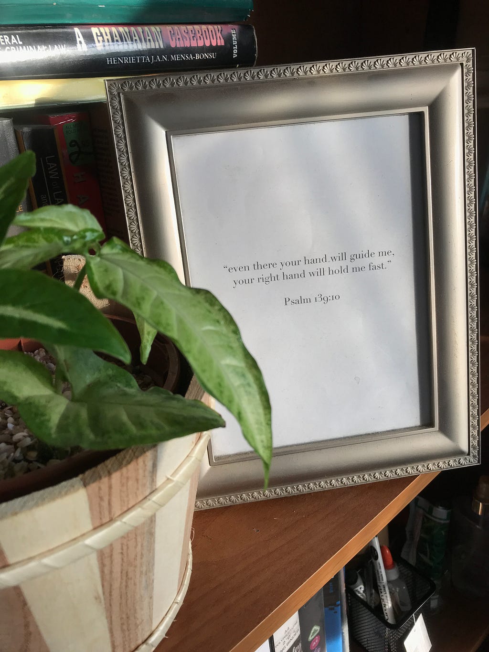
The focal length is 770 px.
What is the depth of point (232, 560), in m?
0.561
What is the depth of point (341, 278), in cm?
57.4
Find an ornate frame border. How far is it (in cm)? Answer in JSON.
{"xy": [471, 221], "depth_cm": 56.9}
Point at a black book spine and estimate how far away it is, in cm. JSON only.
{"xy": [44, 164], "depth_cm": 60.8}
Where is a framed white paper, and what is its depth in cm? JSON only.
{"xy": [322, 252], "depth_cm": 56.4}
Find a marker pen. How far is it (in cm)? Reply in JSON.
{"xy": [382, 581], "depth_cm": 88.1}
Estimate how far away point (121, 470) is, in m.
0.396
